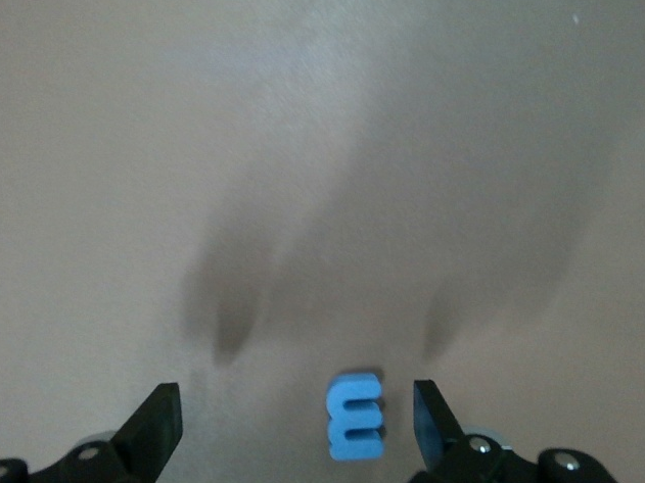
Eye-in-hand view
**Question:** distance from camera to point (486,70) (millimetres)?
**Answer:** 166

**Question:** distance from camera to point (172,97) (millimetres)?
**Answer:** 165

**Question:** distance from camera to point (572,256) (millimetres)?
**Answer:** 174

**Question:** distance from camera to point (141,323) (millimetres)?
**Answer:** 173

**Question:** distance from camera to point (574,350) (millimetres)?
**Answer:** 178

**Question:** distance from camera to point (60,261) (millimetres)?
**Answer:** 170

